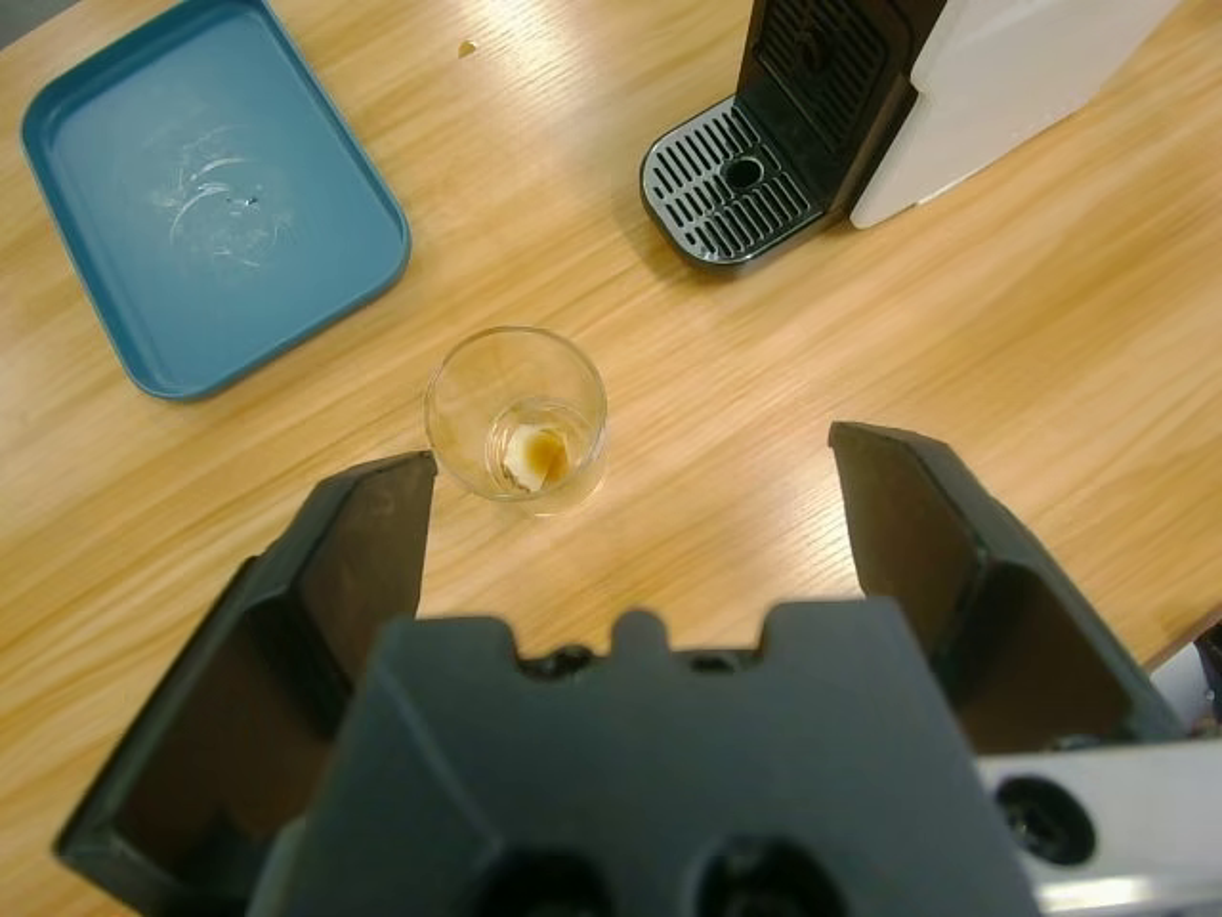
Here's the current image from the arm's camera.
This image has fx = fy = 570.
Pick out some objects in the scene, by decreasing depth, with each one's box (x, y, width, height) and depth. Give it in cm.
1. blue tray: [23, 0, 388, 399]; 32.1 cm
2. clear glass cup: [424, 327, 183, 187]; 30.4 cm
3. black white coffee machine: [642, 0, 534, 266]; 23.3 cm

